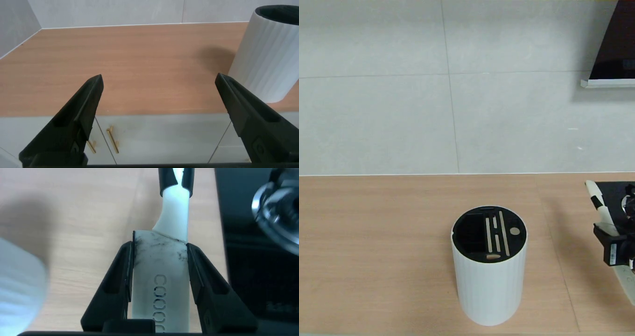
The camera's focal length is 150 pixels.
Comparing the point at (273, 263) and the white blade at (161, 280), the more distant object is the point at (273, 263).
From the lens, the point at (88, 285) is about 0.26 metres away.
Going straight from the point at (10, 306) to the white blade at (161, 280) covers 0.21 metres.
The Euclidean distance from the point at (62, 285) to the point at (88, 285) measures 0.05 metres.
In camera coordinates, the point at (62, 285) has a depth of 0.26 metres.
